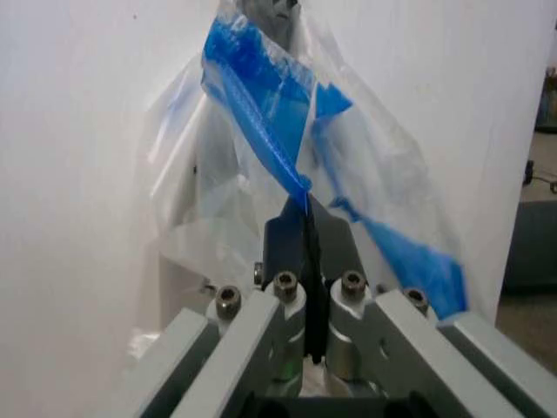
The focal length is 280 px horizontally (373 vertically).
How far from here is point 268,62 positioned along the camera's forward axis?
0.13 metres

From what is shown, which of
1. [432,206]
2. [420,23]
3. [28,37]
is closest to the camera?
[28,37]

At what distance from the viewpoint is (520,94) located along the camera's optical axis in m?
0.48

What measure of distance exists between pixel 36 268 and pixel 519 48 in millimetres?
693

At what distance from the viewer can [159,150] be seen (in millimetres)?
254

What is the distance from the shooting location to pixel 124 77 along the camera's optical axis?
27.1cm

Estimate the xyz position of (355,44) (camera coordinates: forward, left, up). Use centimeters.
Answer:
(34.8, -9.7, 15.4)

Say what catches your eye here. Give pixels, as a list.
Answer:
- garbage bag [261, 156]

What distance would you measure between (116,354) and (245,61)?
1.071 ft

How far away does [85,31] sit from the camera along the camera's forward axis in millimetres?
253

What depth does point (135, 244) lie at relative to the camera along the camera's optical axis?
310 millimetres

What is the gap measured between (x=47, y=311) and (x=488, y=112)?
2.106 feet

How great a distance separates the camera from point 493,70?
0.44m

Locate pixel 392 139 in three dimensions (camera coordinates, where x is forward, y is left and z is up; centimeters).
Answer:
(40.0, -16.3, 7.6)

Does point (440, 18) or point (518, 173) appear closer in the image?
point (440, 18)

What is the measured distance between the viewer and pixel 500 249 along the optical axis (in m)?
0.56

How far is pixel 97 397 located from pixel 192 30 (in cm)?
33.7

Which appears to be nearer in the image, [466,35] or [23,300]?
[23,300]
